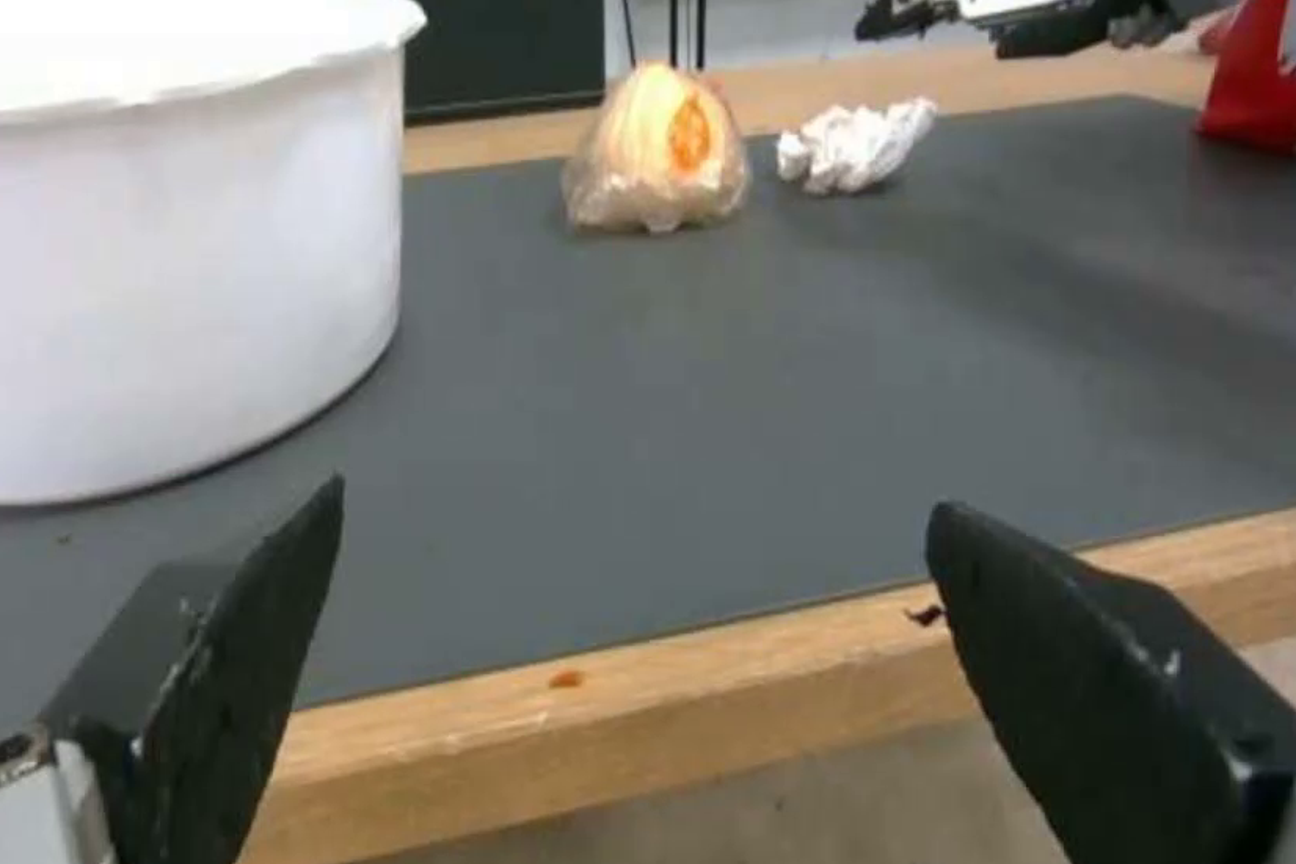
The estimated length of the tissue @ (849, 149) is 3.0 in.
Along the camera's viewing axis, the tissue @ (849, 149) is 16.4 in out.
